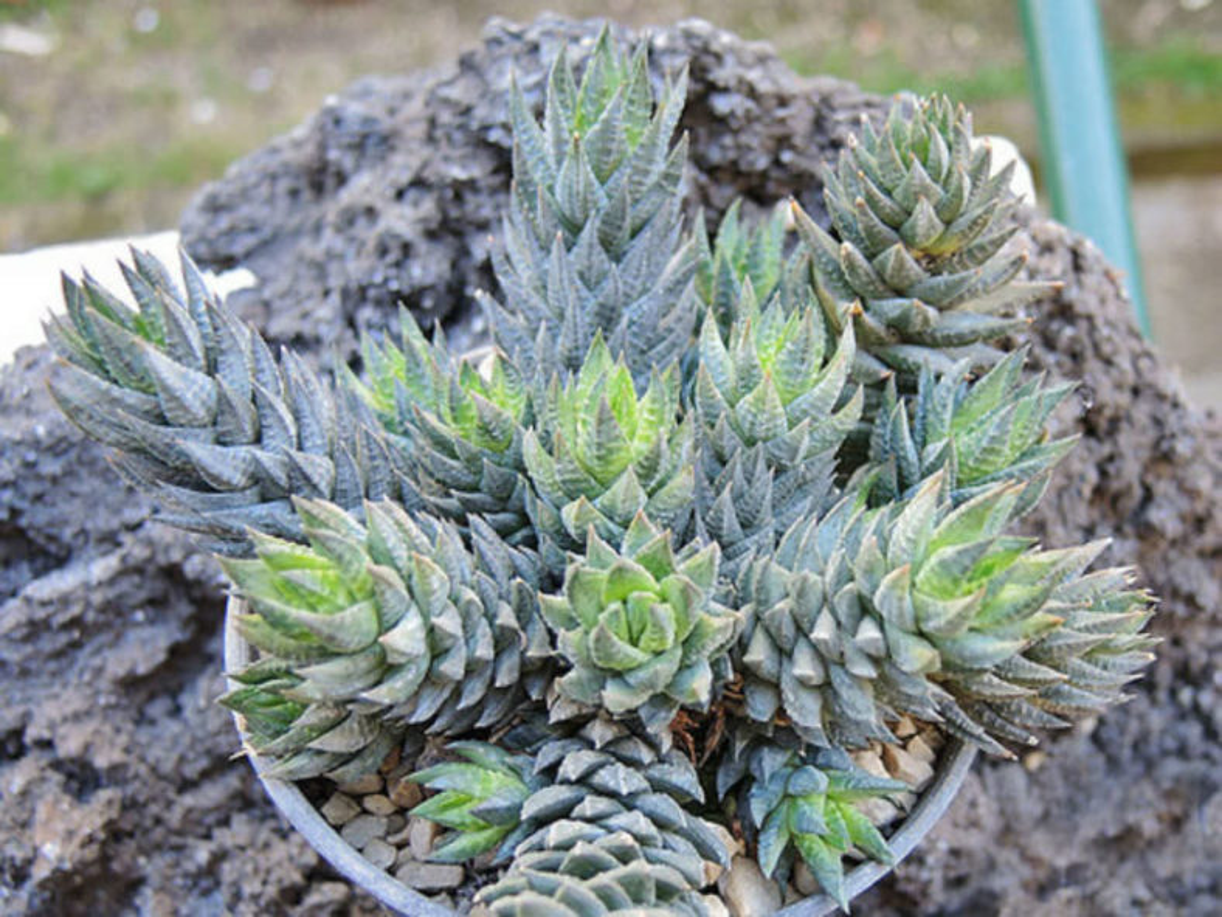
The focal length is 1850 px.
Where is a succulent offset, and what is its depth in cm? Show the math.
Location: (385, 630)
Edge pixels: (255, 646), (537, 615)
Span in the image = sqrt((537 - 255)^2 + (646 - 615)^2) = 284 px
Physical span ≈ 5.6 cm
Depth = focal length * physical span / span in the image = 1850 * 5.6 / 284 = 36.5 cm
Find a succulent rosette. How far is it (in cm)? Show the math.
Location: (641, 627)
Edge pixels: (628, 526), (664, 728)
Span in the image = sqrt((664 - 628)^2 + (728 - 526)^2) = 205 px
Physical span ≈ 4.0 cm
Depth = focal length * physical span / span in the image = 1850 * 4.0 / 205 = 36.1 cm
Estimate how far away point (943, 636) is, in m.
0.354
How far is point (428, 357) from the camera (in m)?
0.423
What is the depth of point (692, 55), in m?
0.520
